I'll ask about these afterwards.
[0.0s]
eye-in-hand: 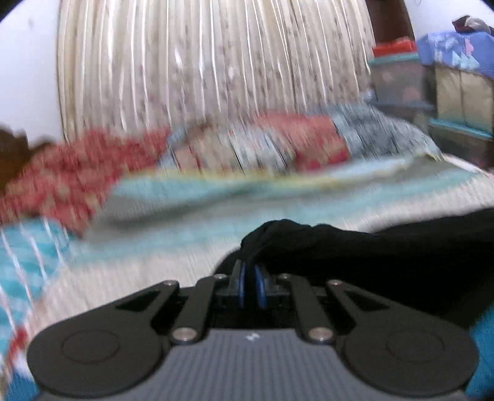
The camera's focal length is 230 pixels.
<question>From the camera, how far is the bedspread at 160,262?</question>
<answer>43.0 centimeters or so.</answer>
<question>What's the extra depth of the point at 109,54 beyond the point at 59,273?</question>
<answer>Roughly 46.4 centimeters.</answer>
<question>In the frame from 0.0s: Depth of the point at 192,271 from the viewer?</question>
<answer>About 39.1 centimeters from the camera.</answer>
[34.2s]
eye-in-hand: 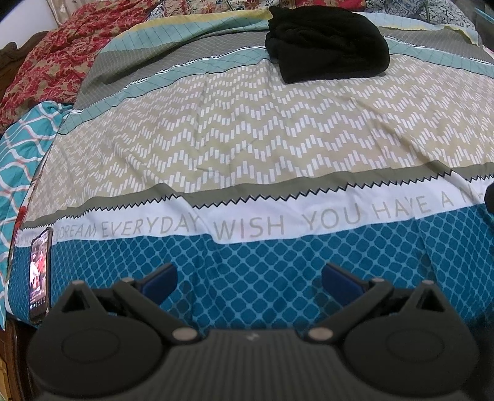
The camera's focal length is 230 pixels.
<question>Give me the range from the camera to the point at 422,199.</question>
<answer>Somewhere near 18.8 centimeters.</answer>
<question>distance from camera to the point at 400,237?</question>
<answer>It's 17.6 centimeters away.</answer>
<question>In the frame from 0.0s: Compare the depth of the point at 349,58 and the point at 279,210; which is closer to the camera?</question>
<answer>The nearer one is the point at 279,210.</answer>
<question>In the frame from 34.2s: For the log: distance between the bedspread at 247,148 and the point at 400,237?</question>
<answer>About 19.1 centimeters.</answer>
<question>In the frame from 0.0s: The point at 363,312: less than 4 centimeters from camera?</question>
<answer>nope</answer>
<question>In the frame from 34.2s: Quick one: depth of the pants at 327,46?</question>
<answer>28.9 centimeters, roughly.</answer>
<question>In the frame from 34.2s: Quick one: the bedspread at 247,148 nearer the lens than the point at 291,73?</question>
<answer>yep</answer>
